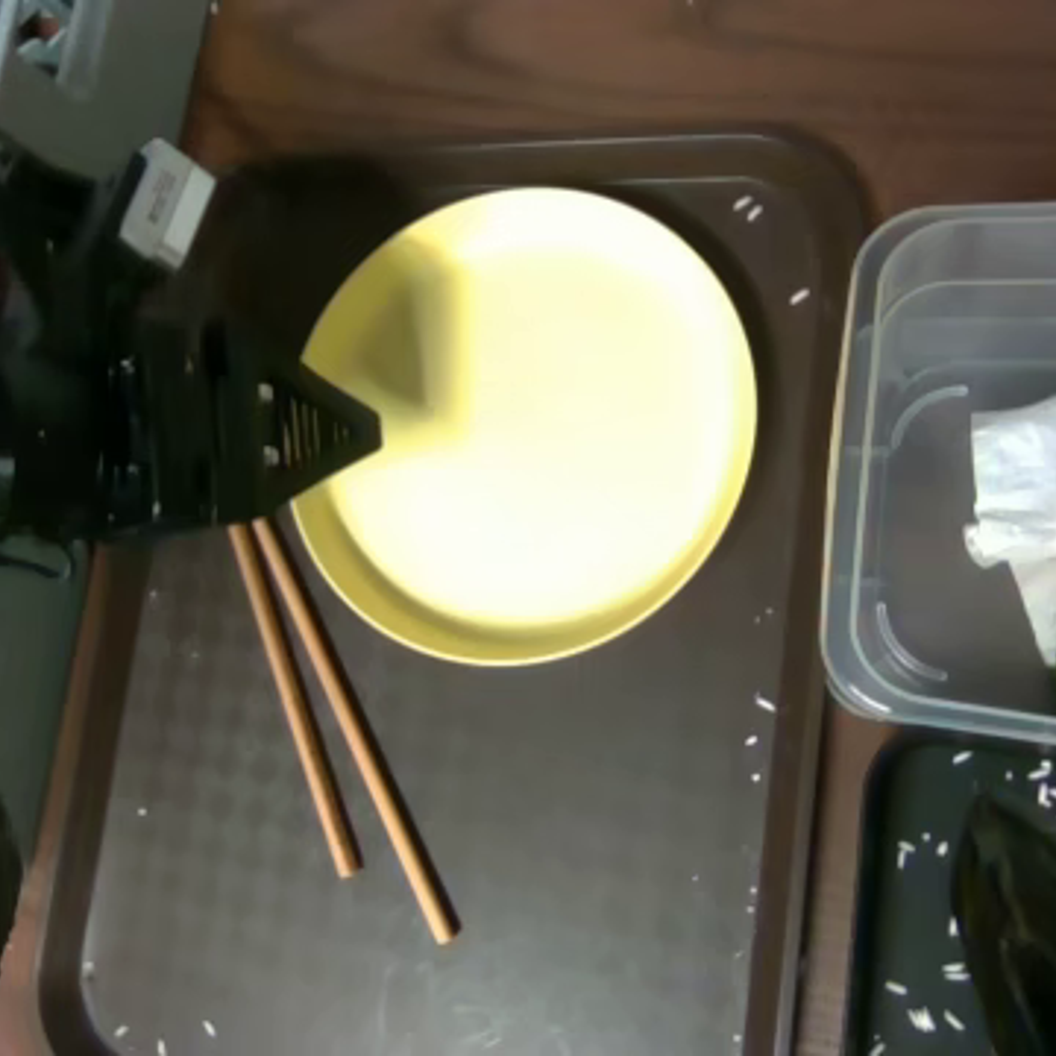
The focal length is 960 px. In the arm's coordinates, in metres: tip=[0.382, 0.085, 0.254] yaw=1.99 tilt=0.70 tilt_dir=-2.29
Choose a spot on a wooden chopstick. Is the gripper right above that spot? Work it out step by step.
Wooden chopstick: pixel (315, 761)
Spot straight below the gripper: (717, 760)
Gap right in the image: about -0.157 m
Gap up in the image: about -0.002 m
Image right, in the arm's axes = (cos(yaw), sin(yaw)) = (cos(1.99), sin(1.99)) = (-0.407, 0.913)
Image up, in the arm's axes = (-sin(yaw), cos(yaw)) = (-0.913, -0.407)
Move = gap right * image right + gap up * image up = -0.157 * (-0.407, 0.913) + (-0.002) * (-0.913, -0.407) = (0.066, -0.143) m
Goal = tip + move = (0.382, 0.085) + (0.066, -0.143) = (0.448, -0.058) m
Distance to move = sqrt(0.066^2 + (-0.143)^2) = 0.157 m
Lined up (within 0.02 m)? 0.157 >= 0.02, so no
